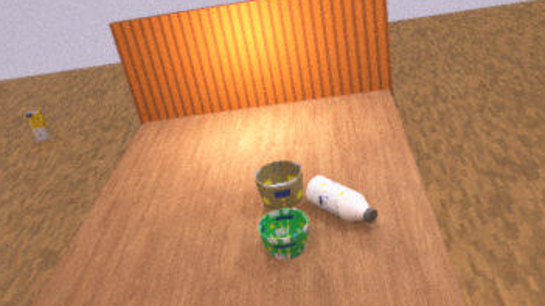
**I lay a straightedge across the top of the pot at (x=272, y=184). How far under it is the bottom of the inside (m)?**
About 0.064 m.

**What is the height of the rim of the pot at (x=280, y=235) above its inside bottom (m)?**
About 0.056 m.

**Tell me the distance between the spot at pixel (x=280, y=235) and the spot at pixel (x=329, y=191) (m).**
About 0.139 m.

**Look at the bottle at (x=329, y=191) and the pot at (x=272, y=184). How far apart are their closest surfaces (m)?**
About 0.022 m.

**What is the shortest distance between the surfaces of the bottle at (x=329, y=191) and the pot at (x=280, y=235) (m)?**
About 0.072 m.

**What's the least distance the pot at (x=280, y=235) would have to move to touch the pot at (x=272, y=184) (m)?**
About 0.075 m.

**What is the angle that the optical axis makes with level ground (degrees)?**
About 28 deg.

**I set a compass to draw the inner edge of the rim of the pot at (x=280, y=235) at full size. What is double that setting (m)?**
About 0.096 m.

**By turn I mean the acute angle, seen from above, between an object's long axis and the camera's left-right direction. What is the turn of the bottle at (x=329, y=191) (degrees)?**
About 51 deg.

